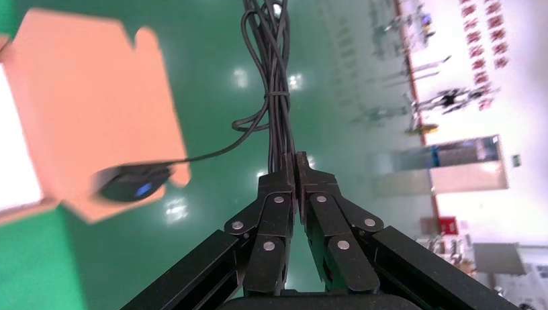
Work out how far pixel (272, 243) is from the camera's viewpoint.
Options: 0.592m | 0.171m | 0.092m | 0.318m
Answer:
0.092m
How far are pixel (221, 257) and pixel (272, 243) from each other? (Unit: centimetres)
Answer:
1.6cm
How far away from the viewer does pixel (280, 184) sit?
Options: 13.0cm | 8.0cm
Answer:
13.0cm
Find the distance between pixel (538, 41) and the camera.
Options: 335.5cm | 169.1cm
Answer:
335.5cm
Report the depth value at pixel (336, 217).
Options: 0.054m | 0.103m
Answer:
0.103m
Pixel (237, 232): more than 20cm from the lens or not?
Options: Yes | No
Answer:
No
